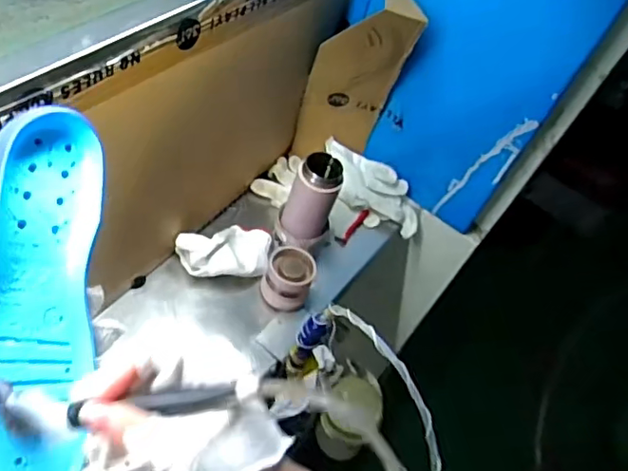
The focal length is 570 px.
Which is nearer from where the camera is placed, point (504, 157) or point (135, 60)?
point (135, 60)

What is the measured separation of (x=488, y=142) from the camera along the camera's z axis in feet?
2.881

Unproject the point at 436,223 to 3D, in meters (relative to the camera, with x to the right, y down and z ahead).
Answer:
(0.202, -0.026, 1.036)

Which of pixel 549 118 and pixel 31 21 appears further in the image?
pixel 549 118

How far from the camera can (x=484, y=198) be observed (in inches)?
37.84

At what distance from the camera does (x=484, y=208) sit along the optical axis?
984 mm

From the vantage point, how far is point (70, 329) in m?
0.371

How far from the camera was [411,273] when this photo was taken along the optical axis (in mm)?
1149

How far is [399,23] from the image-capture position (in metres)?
0.744

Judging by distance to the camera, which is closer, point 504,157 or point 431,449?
point 431,449

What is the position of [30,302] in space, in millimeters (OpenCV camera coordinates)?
(-184, 45, 354)

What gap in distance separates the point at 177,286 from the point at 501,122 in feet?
1.726

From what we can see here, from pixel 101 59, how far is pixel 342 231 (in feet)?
1.809

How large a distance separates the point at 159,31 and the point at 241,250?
41.0 cm

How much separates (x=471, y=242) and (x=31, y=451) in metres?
0.827

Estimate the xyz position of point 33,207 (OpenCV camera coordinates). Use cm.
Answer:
(-18.9, -1.7, 35.9)

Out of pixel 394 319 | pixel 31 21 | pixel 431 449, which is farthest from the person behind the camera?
pixel 394 319

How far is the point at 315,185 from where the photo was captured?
2.662 ft

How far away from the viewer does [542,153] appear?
89.4cm

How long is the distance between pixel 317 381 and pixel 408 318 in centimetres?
38.8

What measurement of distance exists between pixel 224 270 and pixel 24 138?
0.497m

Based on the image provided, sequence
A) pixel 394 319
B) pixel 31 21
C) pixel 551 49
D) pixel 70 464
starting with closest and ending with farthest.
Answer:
pixel 70 464 < pixel 31 21 < pixel 551 49 < pixel 394 319

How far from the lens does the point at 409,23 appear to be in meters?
0.744
